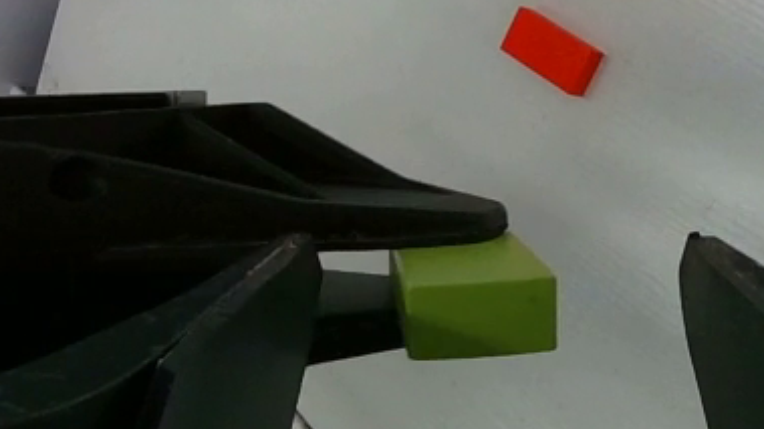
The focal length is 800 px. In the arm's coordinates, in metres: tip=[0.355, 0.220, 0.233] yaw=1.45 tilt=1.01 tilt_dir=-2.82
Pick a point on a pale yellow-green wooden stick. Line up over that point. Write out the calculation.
Pale yellow-green wooden stick: at (484, 301)
Where the gripper would land: (495, 250)
Offset right in the image ~ 0.008 m
Offset up in the image ~ -0.006 m
Image right, in the arm's axes = (cos(yaw), sin(yaw)) = (cos(1.45), sin(1.45)) = (0.121, 0.993)
Image up, in the arm's axes = (-sin(yaw), cos(yaw)) = (-0.993, 0.121)
Move = offset right * image right + offset up * image up = 0.008 * (0.121, 0.993) + (-0.006) * (-0.993, 0.121) = (0.007, 0.007) m
Goal = tip + move = (0.355, 0.220) + (0.007, 0.007) = (0.362, 0.227) m
Distance to move = sqrt(0.007**2 + 0.007**2) = 0.010 m
Lined up before the move (within 0.02 m)? 0.010 < 0.02, so yes
